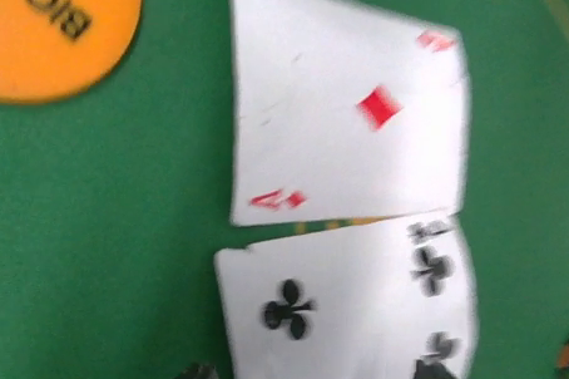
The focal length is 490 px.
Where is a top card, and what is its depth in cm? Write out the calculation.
Pixel: (354, 89)
Edges: (349, 0), (351, 217)
Size in the image = sqrt((351 - 349)^2 + (217 - 0)^2) = 217 px
Actual size ≈ 6.1 cm
Depth = focal length * actual size / size in the image = 490 * 6.1 / 217 = 13.8 cm
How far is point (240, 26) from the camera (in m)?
0.115
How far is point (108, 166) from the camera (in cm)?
10.1
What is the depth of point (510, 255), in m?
0.188
